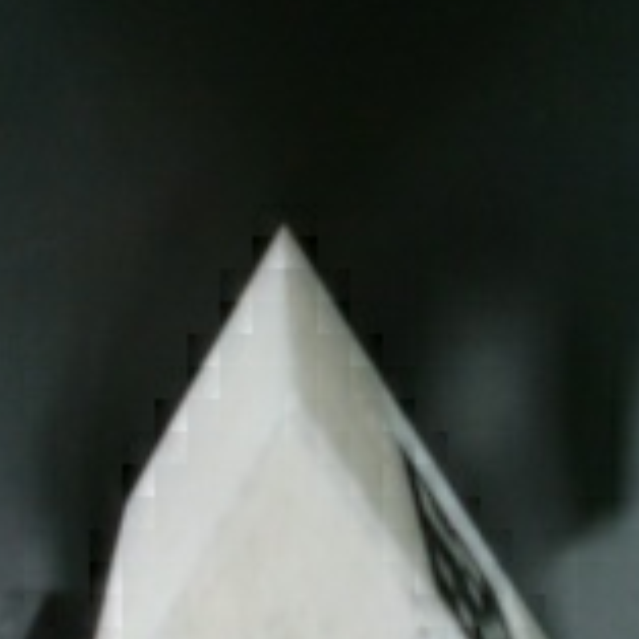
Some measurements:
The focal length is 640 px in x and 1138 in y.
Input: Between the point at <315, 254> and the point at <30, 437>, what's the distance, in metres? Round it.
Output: The distance is about 0.04 m.
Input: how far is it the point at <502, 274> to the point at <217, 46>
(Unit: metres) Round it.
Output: Around 0.04 m.
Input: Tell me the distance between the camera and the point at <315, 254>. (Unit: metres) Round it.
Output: Approximately 0.08 m.
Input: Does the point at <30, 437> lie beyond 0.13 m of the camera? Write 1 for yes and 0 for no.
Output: 0
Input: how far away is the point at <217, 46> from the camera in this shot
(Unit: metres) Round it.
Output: Roughly 0.08 m from the viewpoint.
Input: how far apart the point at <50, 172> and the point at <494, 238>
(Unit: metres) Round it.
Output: Somewhere around 0.06 m.
